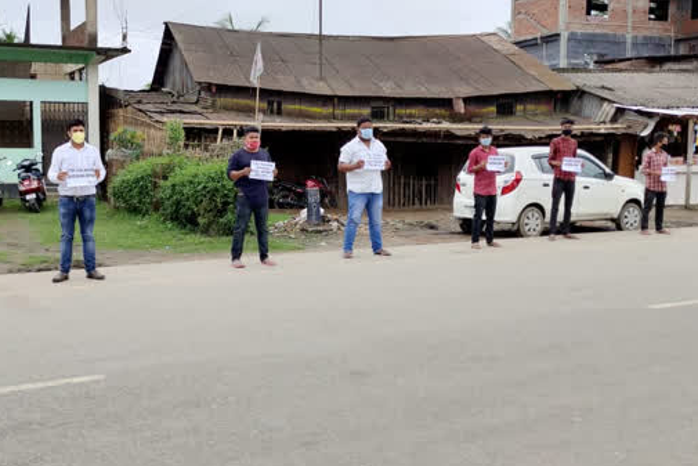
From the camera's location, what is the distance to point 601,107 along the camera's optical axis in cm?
2248

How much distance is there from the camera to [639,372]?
5203 mm

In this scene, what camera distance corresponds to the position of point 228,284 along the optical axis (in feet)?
26.9

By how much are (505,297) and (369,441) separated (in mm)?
3992

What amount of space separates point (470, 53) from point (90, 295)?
20.8m

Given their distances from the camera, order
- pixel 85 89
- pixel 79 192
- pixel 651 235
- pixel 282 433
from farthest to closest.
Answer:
pixel 85 89 → pixel 651 235 → pixel 79 192 → pixel 282 433

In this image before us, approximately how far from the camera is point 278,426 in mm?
4003

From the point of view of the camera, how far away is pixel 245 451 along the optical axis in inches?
145

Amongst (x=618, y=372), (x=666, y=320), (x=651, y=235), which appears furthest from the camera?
(x=651, y=235)

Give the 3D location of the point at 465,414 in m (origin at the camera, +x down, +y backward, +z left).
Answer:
(1.01, -4.29, -0.64)

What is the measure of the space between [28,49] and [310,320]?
14.9 metres

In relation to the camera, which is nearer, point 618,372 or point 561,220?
point 618,372

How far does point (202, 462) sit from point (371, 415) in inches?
41.9

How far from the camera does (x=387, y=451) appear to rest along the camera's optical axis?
12.3ft

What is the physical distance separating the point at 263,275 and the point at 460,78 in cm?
1642

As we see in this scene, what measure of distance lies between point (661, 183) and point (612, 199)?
97cm

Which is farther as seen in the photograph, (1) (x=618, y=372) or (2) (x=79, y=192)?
(2) (x=79, y=192)

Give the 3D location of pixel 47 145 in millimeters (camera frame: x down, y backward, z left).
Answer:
(-2325, -19252, 8089)

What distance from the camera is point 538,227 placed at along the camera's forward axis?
1369 centimetres

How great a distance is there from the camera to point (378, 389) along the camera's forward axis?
4.67 m

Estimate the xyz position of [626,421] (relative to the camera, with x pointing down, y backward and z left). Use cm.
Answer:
(102, -430, -151)

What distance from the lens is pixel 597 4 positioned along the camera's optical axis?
123 feet

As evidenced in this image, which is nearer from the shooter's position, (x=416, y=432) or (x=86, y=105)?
(x=416, y=432)
